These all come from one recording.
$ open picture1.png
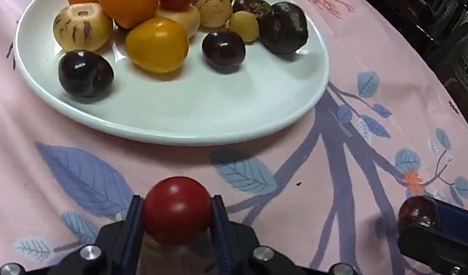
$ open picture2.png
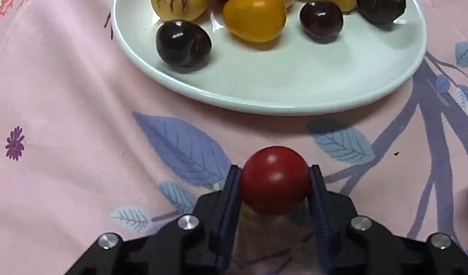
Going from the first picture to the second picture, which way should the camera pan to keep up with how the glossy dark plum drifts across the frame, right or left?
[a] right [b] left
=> a
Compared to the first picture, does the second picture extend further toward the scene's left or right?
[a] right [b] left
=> b
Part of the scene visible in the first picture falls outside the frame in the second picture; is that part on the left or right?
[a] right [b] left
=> a
